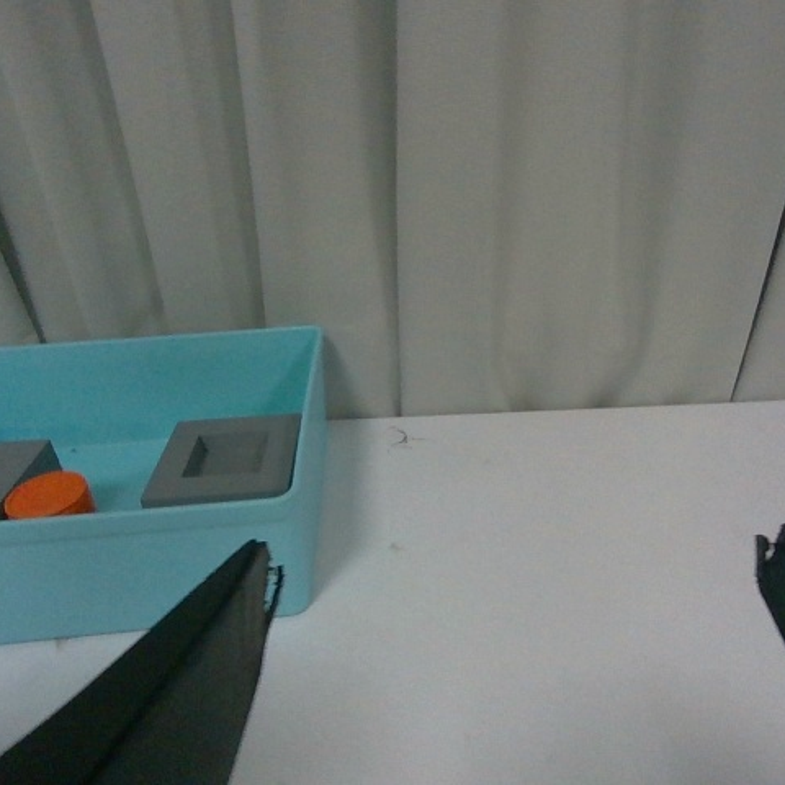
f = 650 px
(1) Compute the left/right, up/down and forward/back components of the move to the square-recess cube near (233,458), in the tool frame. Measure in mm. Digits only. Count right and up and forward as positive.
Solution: (-151, -189, 291)
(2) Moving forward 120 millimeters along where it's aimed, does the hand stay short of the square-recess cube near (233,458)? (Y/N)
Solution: Y
